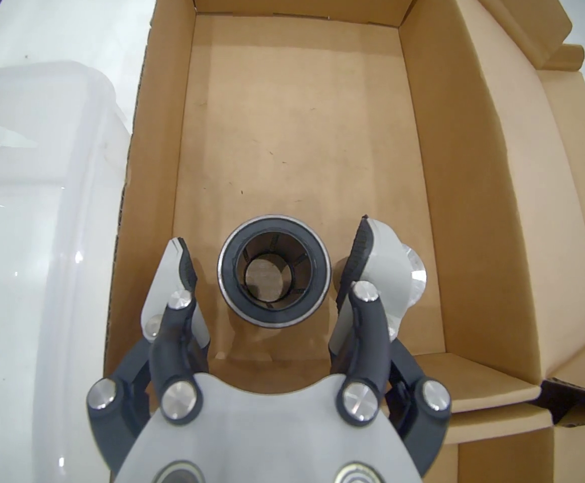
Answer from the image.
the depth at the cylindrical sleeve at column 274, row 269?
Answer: approx. 0.176 m
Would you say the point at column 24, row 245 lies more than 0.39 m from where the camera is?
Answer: no
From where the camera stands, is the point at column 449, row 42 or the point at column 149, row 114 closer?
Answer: the point at column 149, row 114
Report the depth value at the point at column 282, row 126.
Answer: approx. 0.199 m
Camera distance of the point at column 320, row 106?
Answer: approx. 0.207 m
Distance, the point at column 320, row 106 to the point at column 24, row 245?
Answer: approx. 0.262 m
